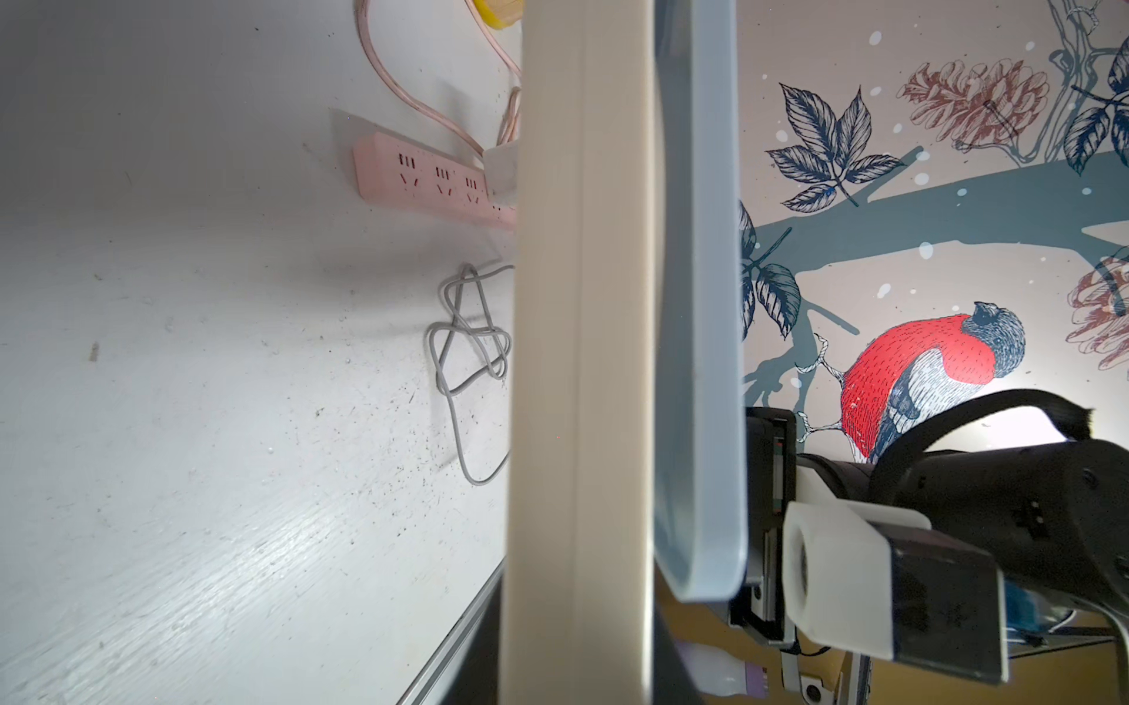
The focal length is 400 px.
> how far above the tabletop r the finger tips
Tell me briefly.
The fingertips are 22.1 cm off the tabletop.
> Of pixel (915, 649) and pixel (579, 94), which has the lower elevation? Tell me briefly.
The one that's lower is pixel (579, 94).
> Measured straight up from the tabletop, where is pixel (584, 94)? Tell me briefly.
Relative to the tabletop, the height of pixel (584, 94) is 24.6 cm.
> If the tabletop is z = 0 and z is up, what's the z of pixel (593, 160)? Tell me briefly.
Measured up from the tabletop, pixel (593, 160) is at 24.7 cm.
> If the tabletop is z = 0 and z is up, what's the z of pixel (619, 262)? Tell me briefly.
Measured up from the tabletop, pixel (619, 262) is at 25.0 cm.
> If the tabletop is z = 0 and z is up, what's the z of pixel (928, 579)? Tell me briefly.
Relative to the tabletop, the height of pixel (928, 579) is 30.5 cm.
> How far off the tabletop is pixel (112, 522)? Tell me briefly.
Relative to the tabletop, the height of pixel (112, 522) is 0.0 cm.
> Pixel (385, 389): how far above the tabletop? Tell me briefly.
Pixel (385, 389) is 0.0 cm above the tabletop.
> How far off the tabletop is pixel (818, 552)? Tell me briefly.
Pixel (818, 552) is 28.0 cm above the tabletop.
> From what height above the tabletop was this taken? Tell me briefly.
The camera is 26.4 cm above the tabletop.
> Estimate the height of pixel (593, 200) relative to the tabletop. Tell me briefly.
Relative to the tabletop, the height of pixel (593, 200) is 24.7 cm.
